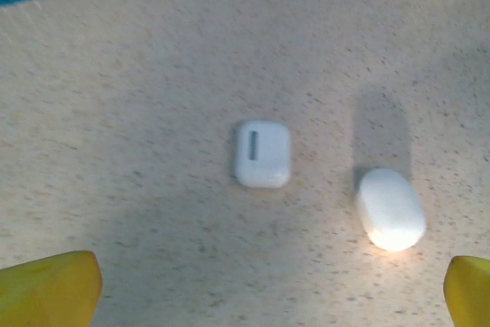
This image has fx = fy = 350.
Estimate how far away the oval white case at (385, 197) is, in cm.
24.8
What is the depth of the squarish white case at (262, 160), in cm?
29.3
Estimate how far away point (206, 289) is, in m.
0.236
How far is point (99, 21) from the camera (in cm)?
37.5
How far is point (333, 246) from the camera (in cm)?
25.5
